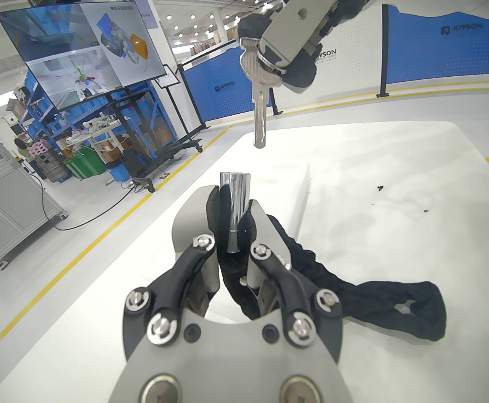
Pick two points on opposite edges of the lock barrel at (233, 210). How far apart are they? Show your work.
Physical size: about 5.0 cm
Endpoints: (232, 252), (235, 172)
Size in pixels = sqrt((235 - 232)^2 + (252 - 172)^2) = 80 px
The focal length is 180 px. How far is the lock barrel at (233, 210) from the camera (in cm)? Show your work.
Depth = focal length * physical size / size in pixels = 180 * 5.0 / 80 = 11.2 cm
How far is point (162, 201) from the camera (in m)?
1.826
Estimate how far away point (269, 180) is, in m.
0.371
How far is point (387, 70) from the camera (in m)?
1.946
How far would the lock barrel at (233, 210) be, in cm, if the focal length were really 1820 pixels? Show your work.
Depth = focal length * physical size / size in pixels = 1820 * 5.0 / 80 = 113.8 cm
